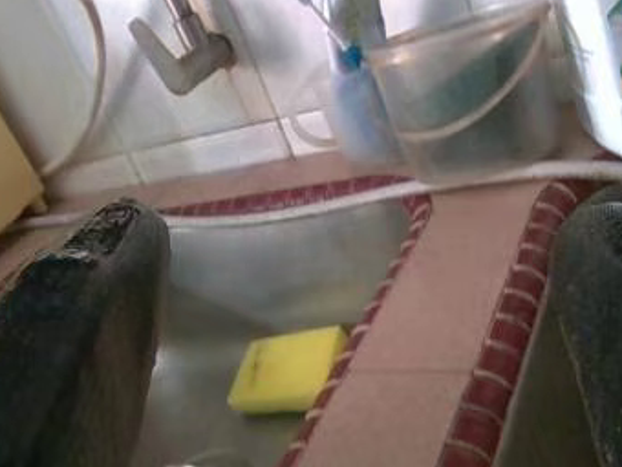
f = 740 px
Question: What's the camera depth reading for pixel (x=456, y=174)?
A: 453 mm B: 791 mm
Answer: A

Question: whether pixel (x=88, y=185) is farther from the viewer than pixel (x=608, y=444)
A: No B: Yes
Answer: B

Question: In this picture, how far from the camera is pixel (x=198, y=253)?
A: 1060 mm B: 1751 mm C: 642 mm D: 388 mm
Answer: C

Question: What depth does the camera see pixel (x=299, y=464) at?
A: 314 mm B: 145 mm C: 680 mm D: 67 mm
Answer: A

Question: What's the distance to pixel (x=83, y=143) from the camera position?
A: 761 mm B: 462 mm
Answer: A

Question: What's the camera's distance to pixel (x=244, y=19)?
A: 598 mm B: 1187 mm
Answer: A

